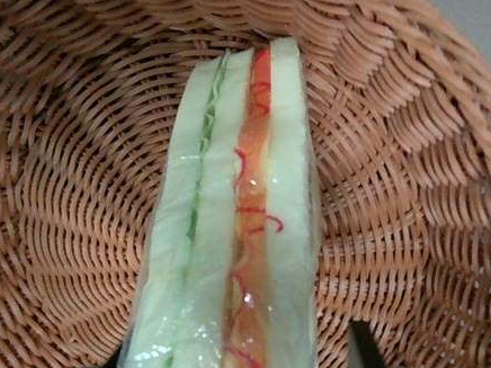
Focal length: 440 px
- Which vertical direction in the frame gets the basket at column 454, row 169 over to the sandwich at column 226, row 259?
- Down
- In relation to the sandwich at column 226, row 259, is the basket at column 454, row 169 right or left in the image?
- Right
